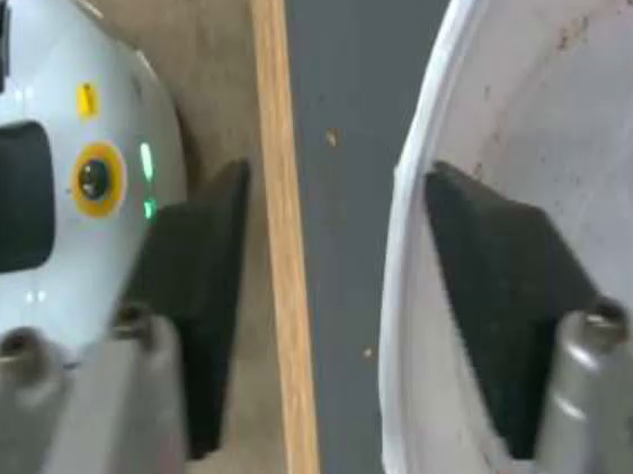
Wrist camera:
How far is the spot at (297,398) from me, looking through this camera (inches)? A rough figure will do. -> 9in.
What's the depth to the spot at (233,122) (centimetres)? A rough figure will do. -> I'd say 105cm.
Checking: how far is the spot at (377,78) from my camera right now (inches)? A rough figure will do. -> 9in.
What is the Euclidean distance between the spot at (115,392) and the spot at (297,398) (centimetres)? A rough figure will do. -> roughly 17cm
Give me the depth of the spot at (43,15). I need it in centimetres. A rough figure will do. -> Maybe 84cm.
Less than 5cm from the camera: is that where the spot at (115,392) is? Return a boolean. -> False
